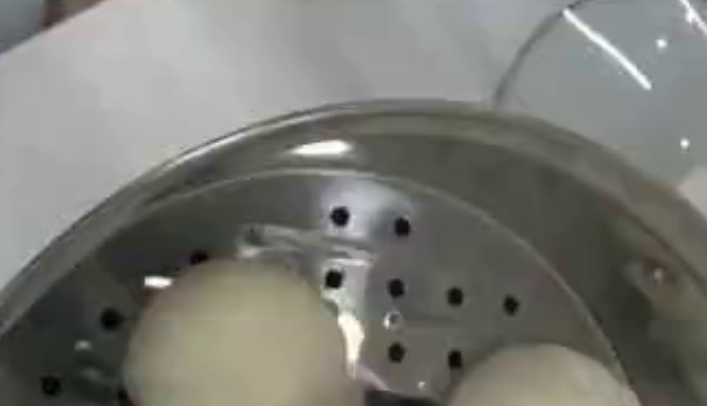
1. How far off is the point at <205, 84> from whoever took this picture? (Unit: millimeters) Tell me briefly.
The point at <205, 84> lies at roughly 405 mm from the camera.
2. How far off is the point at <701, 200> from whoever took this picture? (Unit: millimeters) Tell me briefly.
The point at <701, 200> lies at roughly 273 mm from the camera.
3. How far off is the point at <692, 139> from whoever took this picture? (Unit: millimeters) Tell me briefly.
The point at <692, 139> lies at roughly 547 mm from the camera.
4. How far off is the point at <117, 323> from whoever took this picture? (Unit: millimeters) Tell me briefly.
The point at <117, 323> lies at roughly 226 mm from the camera.
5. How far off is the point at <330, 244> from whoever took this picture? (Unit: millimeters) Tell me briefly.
The point at <330, 244> lies at roughly 261 mm from the camera.
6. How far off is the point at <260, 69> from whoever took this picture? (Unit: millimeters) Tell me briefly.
The point at <260, 69> lies at roughly 420 mm from the camera.
